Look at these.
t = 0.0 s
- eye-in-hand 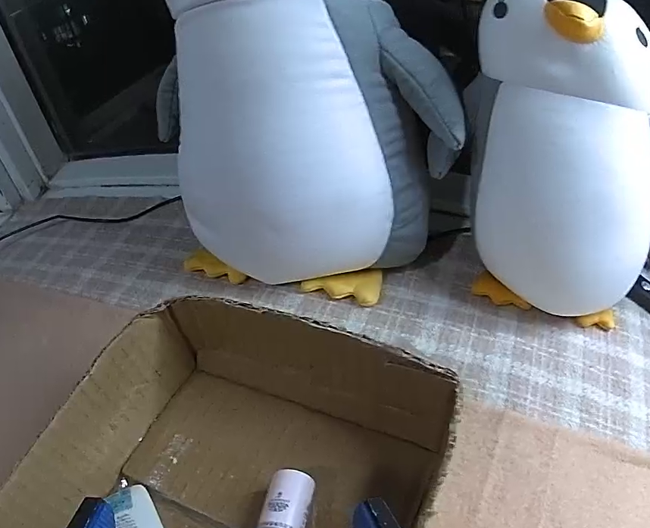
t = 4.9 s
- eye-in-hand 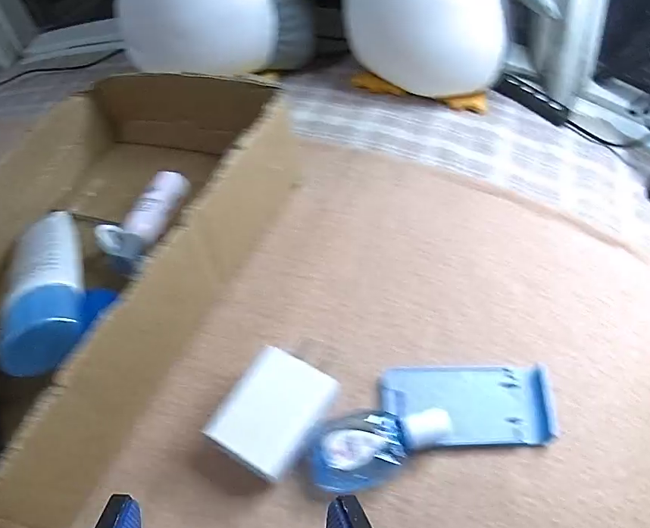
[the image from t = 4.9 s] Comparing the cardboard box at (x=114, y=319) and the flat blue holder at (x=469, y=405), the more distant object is the flat blue holder.
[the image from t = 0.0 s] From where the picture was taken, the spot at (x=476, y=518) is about 19.4cm away.
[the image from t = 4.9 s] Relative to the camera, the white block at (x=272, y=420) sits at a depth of 17.3cm.
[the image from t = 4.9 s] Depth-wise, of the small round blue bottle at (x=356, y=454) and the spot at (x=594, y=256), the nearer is the small round blue bottle at (x=356, y=454).
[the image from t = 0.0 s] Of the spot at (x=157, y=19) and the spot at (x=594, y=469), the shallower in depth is the spot at (x=594, y=469).
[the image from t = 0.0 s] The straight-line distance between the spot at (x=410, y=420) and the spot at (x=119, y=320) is 22.4cm.
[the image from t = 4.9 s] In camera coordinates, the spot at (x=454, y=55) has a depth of 30.3cm.
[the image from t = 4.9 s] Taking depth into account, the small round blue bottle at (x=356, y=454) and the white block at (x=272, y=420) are 3.5cm apart.
